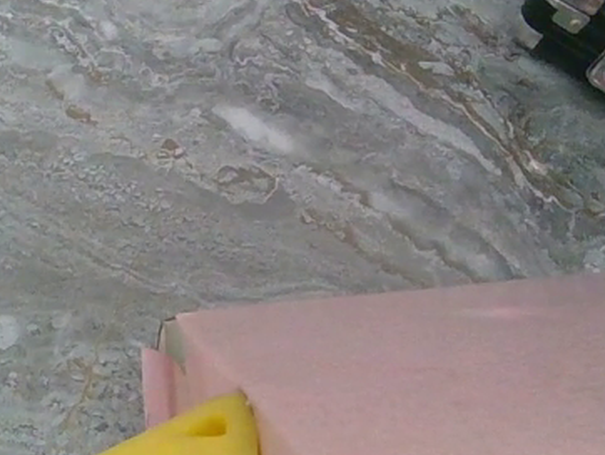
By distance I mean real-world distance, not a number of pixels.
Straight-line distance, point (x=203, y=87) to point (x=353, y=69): 7 centimetres.
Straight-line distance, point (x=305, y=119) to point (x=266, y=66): 3 centimetres.
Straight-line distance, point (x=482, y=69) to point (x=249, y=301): 17 centimetres.
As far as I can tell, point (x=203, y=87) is 25 centimetres from the camera.
